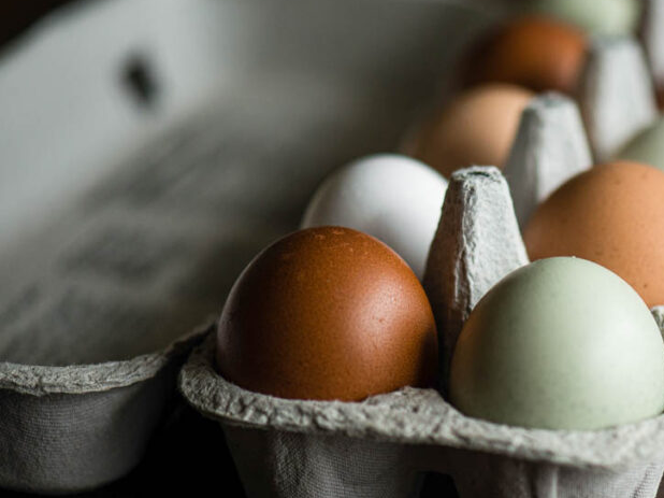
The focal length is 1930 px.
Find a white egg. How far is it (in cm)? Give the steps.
Position in the image: (383, 203)
Edge pixels: (317, 190), (438, 214)
Apparent size = √((438 − 317)² + (214 − 190)²) = 123 px
True size ≈ 3.0 cm
Distance from the camera = focal length × true size / apparent size = 1930 × 3.0 / 123 = 47.1 cm
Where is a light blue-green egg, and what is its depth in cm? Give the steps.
Position in the image: (560, 352)
Edge pixels: (455, 352), (663, 350)
Apparent size = √((663 − 455)² + (352 − 350)²) = 208 px
True size ≈ 4.5 cm
Distance from the camera = focal length × true size / apparent size = 1930 × 4.5 / 208 = 41.8 cm
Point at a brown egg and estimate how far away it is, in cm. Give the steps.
Position in the image: (326, 318)
Edge pixels: (218, 323), (431, 316)
Apparent size = √((431 − 218)² + (323 − 316)²) = 213 px
True size ≈ 4.7 cm
Distance from the camera = focal length × true size / apparent size = 1930 × 4.7 / 213 = 42.6 cm
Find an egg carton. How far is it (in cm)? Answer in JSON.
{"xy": [609, 465], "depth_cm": 40.5}
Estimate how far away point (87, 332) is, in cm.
52.7
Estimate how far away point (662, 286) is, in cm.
45.2
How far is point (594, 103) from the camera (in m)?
0.538
